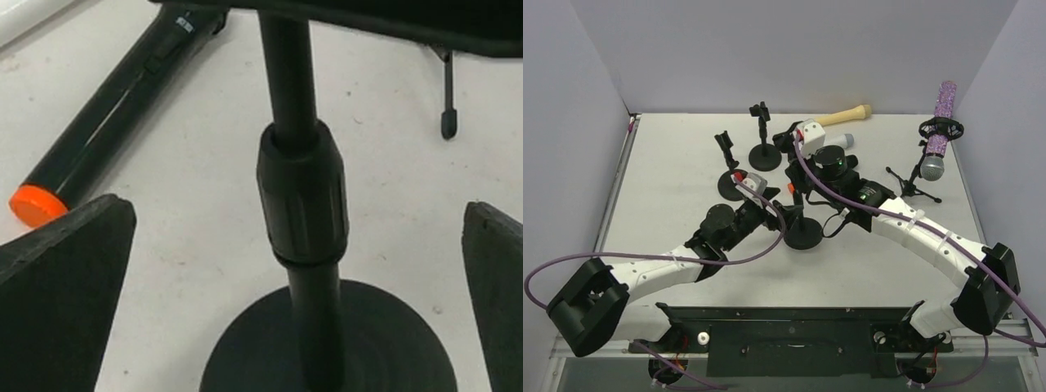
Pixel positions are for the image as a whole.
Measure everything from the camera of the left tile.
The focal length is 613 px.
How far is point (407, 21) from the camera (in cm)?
11.0
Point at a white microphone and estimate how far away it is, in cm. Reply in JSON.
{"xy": [17, 8], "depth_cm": 42.5}
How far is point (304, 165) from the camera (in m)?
0.162
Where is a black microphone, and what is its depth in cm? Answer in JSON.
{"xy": [115, 109], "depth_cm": 38.3}
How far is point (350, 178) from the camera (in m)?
0.433
